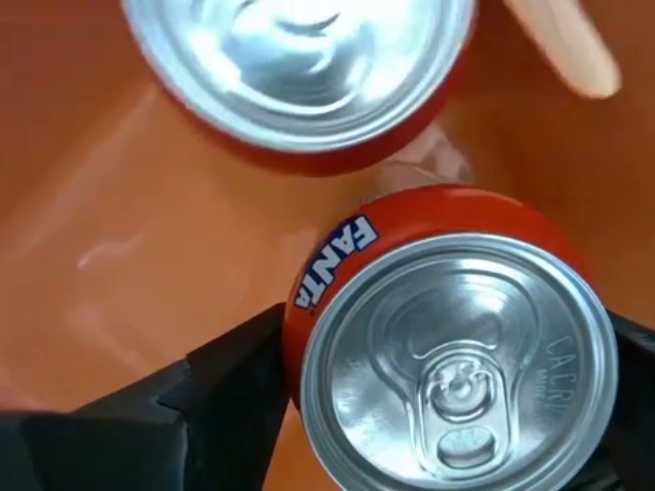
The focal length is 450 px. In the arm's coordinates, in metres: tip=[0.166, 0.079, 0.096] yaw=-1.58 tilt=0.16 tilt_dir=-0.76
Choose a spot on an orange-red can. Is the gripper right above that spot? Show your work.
Orange-red can: at (453, 358)
Where the gripper would land: (433, 324)
Offset right in the picture ≈ -0.003 m
Offset up in the picture ≈ 0.008 m, after correcting for the viewing angle (in raw pixels, the point is below the landing spot)
Picture right, in the arm's axes = (cos(yaw), sin(yaw)) = (cos(-1.58), sin(-1.58)) = (-0.009, -1.000)
Picture up, in the arm's axes = (-sin(yaw), cos(yaw)) = (1.000, -0.009)
Move = offset right × picture right + offset up × picture up = -0.003 × (-0.009, -1.000) + 0.008 × (1.000, -0.009) = (0.008, 0.003) m
Target = tip + move = (0.166, 0.079) + (0.008, 0.003) = (0.174, 0.082) m
Length of the move = √(0.008² + 0.003²) = 0.009 m
Lined up (within 0.02 m)? 0.009 < 0.02, so yes
